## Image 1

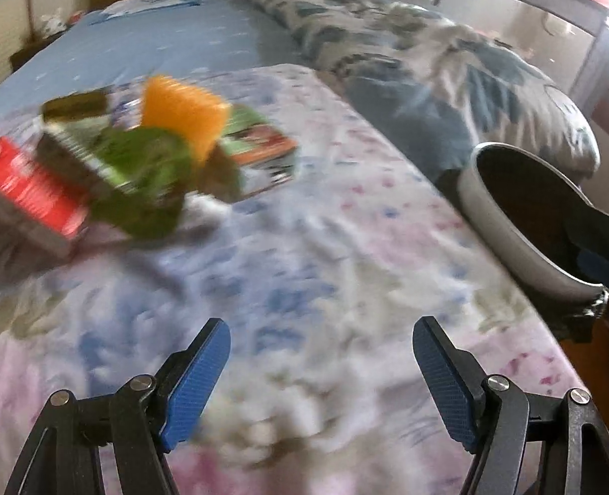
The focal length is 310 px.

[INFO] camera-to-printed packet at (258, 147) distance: 21 cm
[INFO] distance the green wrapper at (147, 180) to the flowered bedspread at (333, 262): 12 cm
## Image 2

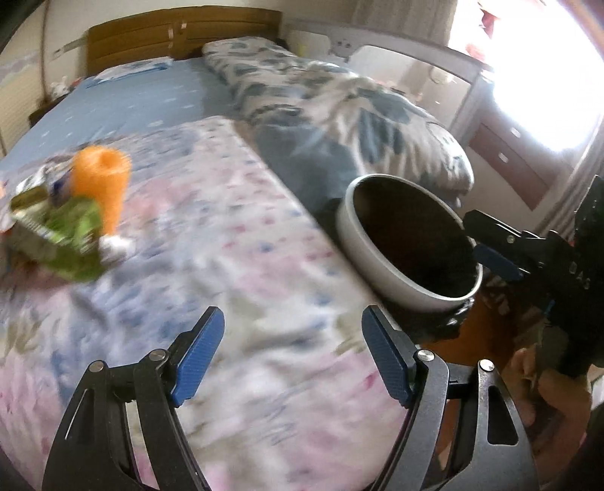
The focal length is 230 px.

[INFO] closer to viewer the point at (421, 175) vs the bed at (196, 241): the bed at (196, 241)
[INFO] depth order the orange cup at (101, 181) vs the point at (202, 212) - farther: the point at (202, 212)
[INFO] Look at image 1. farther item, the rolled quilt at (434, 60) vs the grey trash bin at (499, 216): the rolled quilt
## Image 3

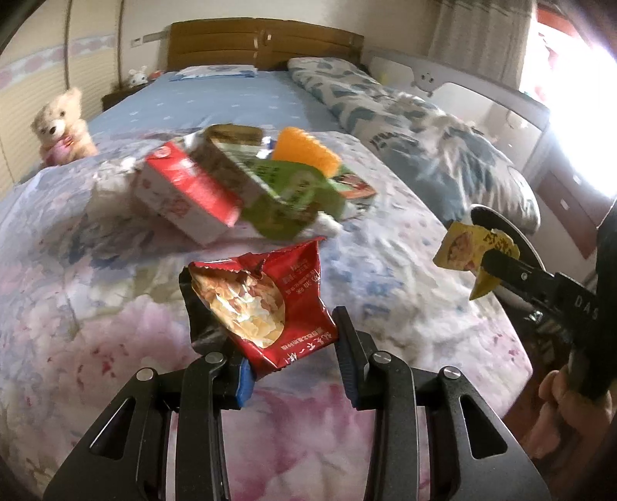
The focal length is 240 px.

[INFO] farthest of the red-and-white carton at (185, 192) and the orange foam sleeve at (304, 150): the orange foam sleeve
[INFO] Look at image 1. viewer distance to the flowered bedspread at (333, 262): 19 cm
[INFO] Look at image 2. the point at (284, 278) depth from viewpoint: 19 cm
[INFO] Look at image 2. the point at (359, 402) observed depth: 13 cm
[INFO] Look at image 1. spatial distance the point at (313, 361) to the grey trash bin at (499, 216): 18 cm
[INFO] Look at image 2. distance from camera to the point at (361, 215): 31 cm
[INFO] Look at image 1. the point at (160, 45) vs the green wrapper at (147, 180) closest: the green wrapper at (147, 180)
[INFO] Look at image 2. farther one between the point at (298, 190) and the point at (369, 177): the point at (298, 190)
